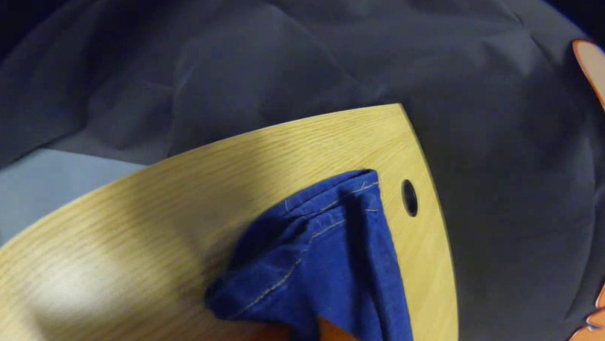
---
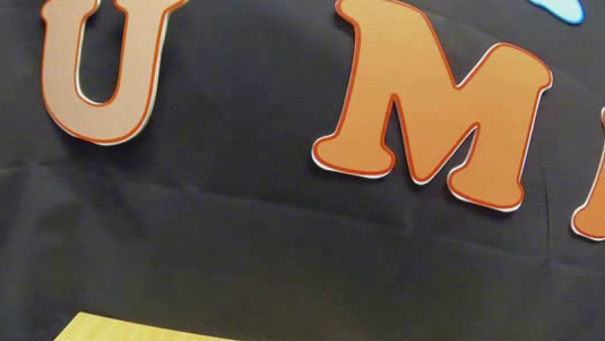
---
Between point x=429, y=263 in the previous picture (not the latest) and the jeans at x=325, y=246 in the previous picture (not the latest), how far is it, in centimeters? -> 29.3 cm
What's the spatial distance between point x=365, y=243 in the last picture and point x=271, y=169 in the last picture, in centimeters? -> 21.5 cm
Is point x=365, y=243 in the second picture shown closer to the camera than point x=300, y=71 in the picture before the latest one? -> no
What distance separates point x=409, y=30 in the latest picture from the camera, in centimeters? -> 51.7 cm
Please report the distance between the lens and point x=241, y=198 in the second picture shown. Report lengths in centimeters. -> 57.7 cm
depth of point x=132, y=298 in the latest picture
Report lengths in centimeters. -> 64.0 cm
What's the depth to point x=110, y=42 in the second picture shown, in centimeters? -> 49.8 cm
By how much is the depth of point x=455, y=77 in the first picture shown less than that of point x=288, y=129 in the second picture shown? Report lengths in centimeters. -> 20.5 cm
